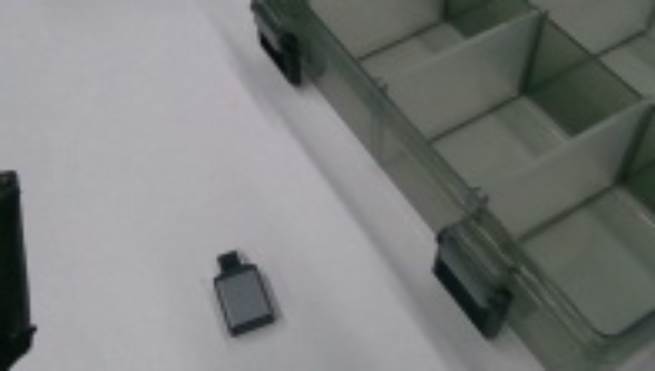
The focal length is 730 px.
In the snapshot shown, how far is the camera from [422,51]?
0.930 ft

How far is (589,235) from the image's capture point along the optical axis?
0.765ft

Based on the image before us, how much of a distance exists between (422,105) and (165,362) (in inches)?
4.48

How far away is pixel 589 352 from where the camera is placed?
177mm

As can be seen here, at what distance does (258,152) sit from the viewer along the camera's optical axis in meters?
0.261

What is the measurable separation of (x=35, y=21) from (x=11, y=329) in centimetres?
25.7

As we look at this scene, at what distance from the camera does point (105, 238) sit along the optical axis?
244mm

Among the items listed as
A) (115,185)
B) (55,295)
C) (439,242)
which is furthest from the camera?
(115,185)

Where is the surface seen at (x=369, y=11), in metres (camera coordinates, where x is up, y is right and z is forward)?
(0.064, 0.015, 0.266)

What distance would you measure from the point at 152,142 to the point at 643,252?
0.560 feet

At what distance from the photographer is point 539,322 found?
0.635 ft

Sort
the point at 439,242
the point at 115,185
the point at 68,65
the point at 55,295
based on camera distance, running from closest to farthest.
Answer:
the point at 439,242, the point at 55,295, the point at 115,185, the point at 68,65

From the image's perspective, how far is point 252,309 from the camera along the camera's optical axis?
21.9 cm

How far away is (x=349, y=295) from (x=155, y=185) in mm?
81

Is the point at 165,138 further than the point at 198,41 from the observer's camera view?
No

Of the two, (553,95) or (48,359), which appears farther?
(553,95)

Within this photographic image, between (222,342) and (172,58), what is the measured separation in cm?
12.5

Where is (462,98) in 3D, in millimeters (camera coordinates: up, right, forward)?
(30, 46, 249)

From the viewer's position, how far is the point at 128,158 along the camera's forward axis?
0.262 meters

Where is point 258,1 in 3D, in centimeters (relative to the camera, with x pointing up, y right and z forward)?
(6.7, -2.5, 26.1)

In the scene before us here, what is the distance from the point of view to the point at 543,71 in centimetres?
25.1

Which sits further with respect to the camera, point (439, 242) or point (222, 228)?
point (222, 228)

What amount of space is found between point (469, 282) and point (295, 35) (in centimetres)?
10.8
